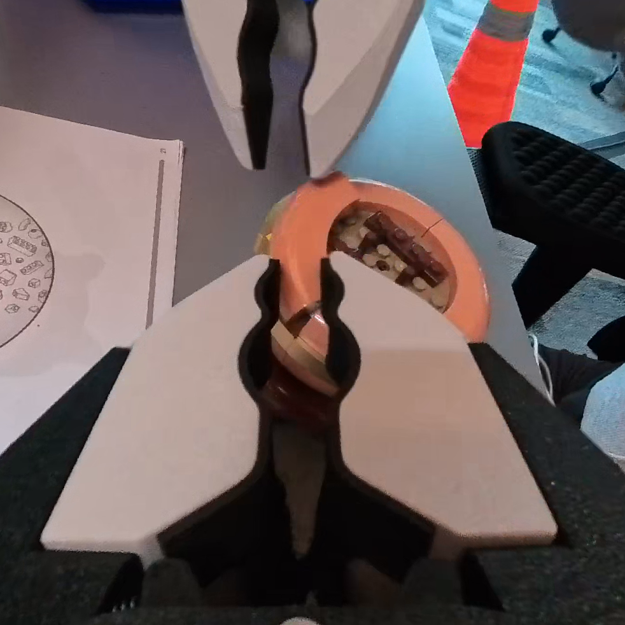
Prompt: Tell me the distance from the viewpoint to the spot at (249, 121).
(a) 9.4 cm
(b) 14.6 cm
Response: b

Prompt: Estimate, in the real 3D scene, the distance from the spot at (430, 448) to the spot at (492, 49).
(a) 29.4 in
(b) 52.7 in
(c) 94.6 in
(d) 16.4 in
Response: b

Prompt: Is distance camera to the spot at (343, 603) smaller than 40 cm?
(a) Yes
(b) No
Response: a

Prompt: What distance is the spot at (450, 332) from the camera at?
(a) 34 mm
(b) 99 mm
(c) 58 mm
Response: b

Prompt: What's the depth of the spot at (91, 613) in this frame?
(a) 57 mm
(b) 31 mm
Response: a

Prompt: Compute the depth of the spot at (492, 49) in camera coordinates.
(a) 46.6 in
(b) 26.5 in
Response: a

